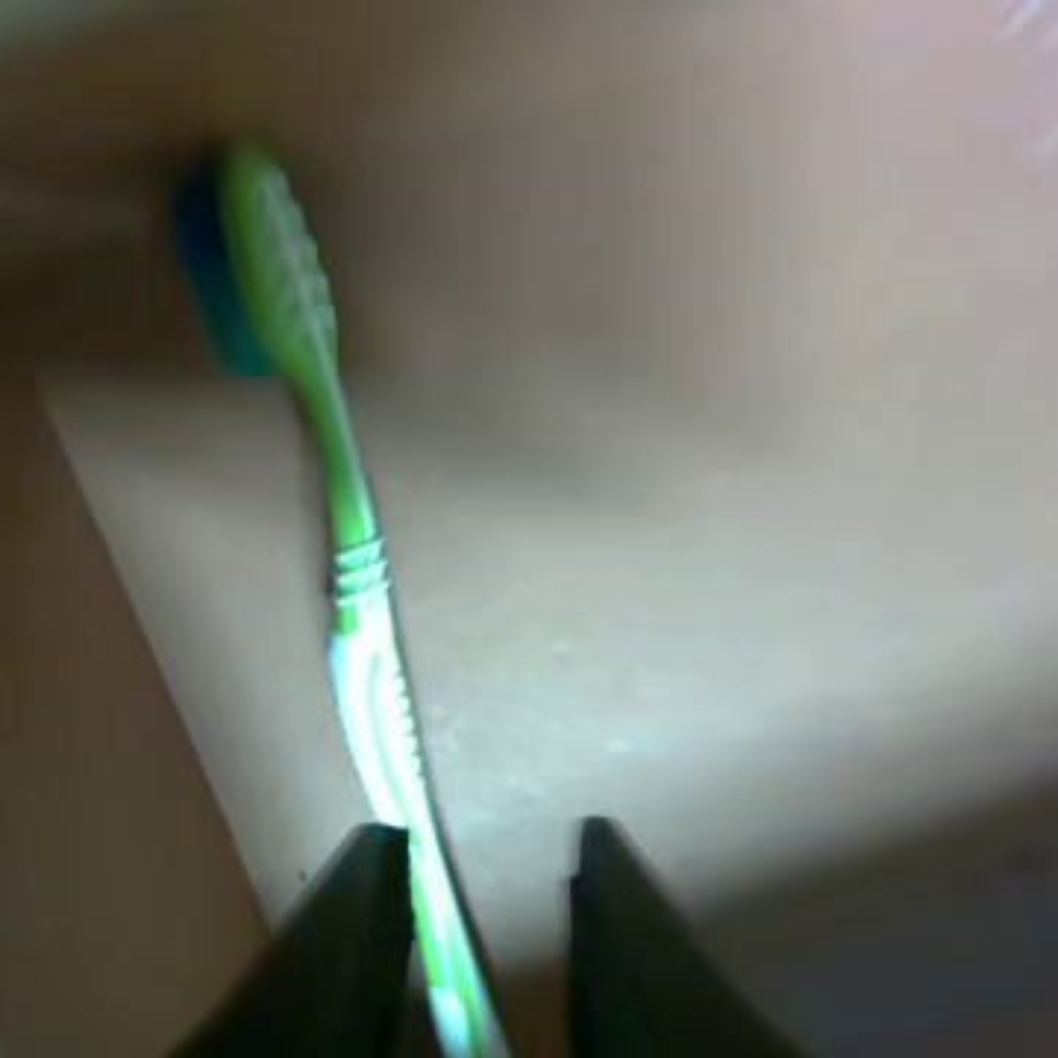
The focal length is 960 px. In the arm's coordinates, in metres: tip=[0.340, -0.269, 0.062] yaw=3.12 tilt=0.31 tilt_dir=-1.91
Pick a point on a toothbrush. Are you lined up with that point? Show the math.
Toothbrush: pixel (254, 263)
Spot straight below the gripper: (421, 668)
Gap right in the image ≈ -0.024 m
Gap up in the image ≈ 0.063 m
Image right, in the arm's axes = (cos(yaw), sin(yaw)) = (cos(3.12), sin(3.12)) = (-1.000, 0.022)
Image up, in the arm's axes = (-sin(yaw), cos(yaw)) = (-0.022, -1.000)
Move = gap right × image right + gap up × image up = -0.024 × (-1.000, 0.022) + 0.063 × (-0.022, -1.000) = (0.023, -0.064) m
Target = tip + move = (0.340, -0.269) + (0.023, -0.064) = (0.363, -0.333) m
Length of the move = √(0.023² + (-0.064)²) = 0.068 m
Lined up (within 0.02 m)? 0.068 ≥ 0.02, so no
